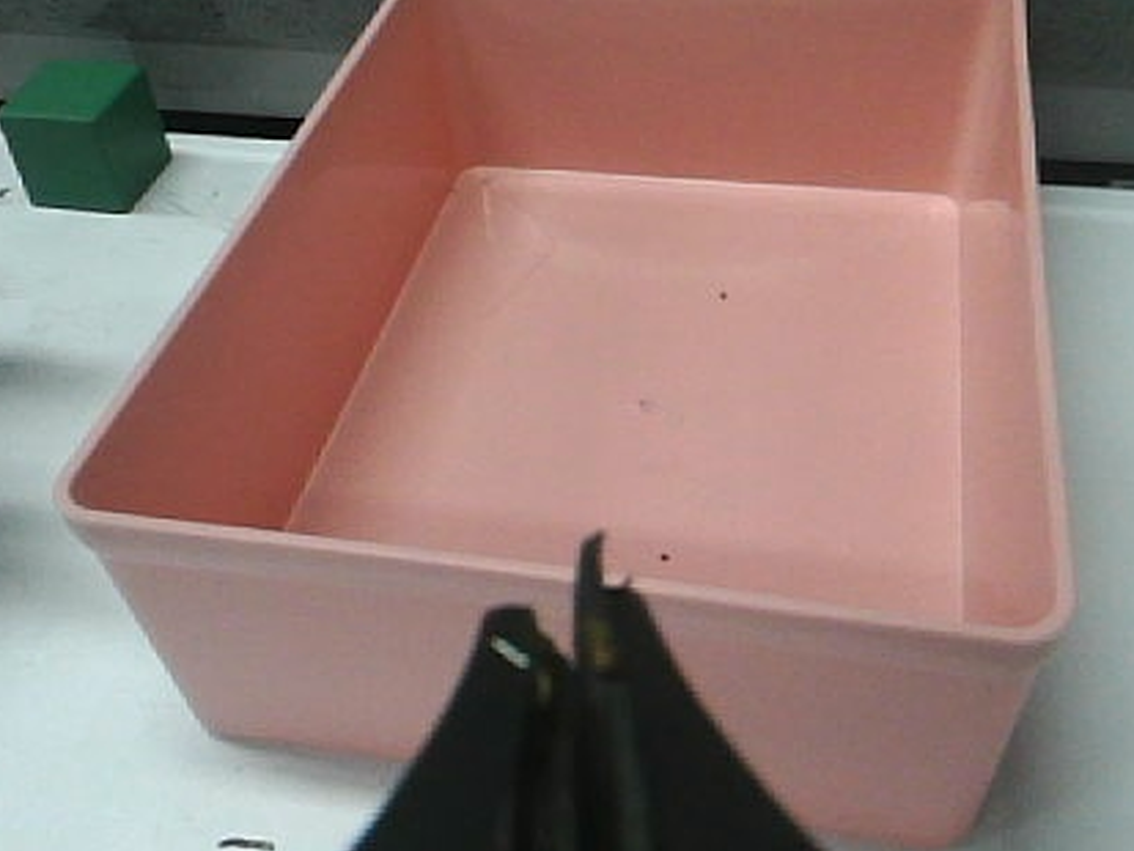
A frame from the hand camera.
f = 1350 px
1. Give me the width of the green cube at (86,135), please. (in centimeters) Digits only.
6.8
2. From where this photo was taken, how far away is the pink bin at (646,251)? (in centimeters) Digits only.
55.8
